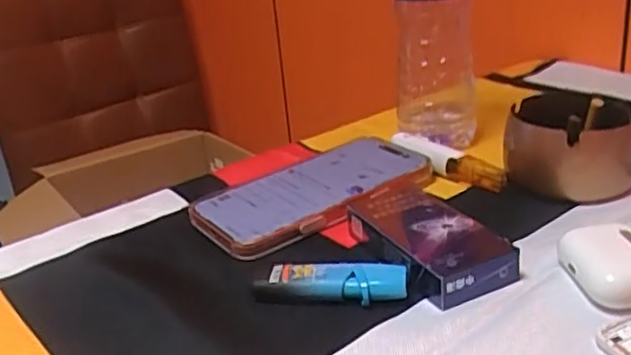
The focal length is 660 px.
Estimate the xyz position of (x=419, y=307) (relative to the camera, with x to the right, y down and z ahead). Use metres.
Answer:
(0.054, 0.067, 0.344)

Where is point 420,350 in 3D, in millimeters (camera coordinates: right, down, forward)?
(50, 83, 315)

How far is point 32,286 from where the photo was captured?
1.313ft

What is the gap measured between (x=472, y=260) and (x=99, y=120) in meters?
1.02

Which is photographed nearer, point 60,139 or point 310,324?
point 310,324

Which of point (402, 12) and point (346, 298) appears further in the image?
point (402, 12)

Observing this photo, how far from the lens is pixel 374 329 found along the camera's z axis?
1.074 ft

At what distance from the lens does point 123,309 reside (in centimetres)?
36.9

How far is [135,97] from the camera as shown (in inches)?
51.87

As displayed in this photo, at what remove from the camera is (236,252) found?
0.40 meters

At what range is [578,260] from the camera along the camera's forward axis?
1.135ft

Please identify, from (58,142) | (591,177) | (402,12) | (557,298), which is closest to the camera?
(557,298)

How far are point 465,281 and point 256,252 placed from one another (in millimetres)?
132

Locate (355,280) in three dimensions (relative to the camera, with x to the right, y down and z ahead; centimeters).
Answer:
(2.1, 5.4, 34.8)

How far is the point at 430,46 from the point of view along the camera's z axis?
0.51 meters

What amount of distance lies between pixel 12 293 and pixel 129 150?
30.10 inches

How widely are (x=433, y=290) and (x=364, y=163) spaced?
0.537 feet

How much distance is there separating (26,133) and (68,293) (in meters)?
0.90

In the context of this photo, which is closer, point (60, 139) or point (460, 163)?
point (460, 163)

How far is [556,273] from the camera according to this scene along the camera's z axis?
36.1 centimetres

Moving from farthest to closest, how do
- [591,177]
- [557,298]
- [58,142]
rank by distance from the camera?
[58,142]
[591,177]
[557,298]

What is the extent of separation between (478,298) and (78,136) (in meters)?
0.98

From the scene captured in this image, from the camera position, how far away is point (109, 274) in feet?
1.31
